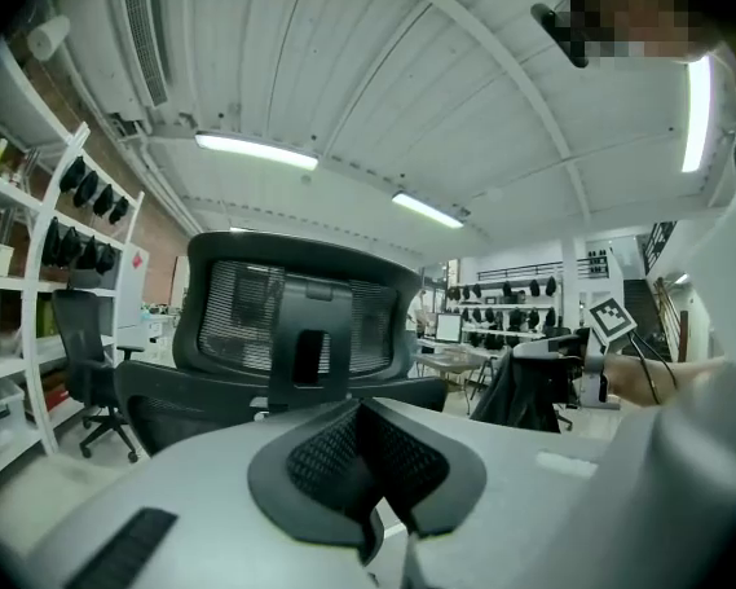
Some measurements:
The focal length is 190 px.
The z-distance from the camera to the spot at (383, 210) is 3.3 m.
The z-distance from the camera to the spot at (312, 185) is 2.7 m.
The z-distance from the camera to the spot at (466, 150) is 1.8 m.
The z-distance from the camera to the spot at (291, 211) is 3.6 m.
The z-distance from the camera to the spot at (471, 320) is 3.6 m.
